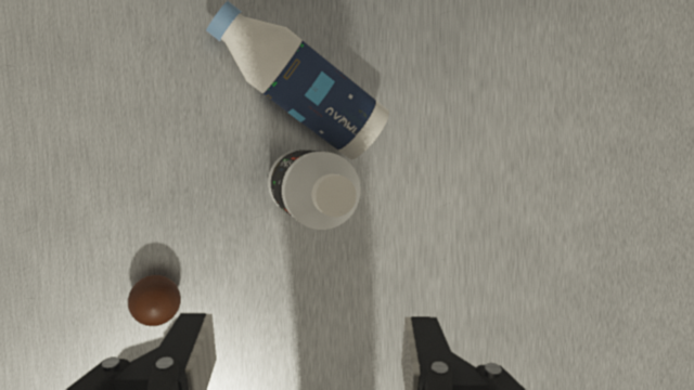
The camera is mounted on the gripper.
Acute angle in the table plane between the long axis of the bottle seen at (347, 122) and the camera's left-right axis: 36°
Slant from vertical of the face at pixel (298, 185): 35°
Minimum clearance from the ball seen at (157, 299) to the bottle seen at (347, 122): 174 millimeters
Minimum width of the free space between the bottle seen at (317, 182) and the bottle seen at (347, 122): 11 millimeters
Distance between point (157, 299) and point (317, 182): 168 millimeters
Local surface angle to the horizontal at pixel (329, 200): 0°
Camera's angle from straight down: 18°
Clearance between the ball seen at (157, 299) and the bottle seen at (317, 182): 110 millimeters
